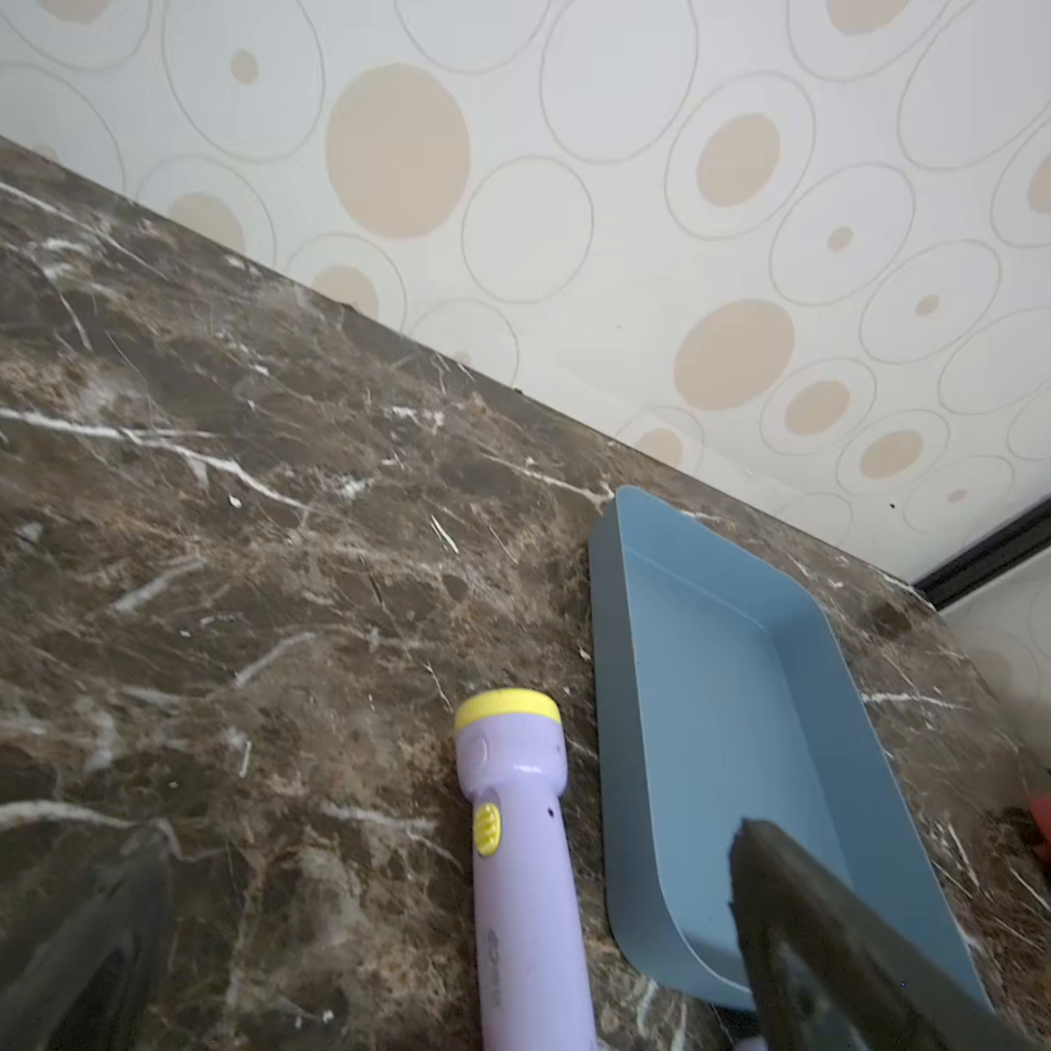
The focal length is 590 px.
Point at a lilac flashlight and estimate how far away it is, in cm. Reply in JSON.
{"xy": [513, 847], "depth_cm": 21.0}
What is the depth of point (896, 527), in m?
0.681
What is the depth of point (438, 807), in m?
0.242
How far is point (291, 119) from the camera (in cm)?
41.0
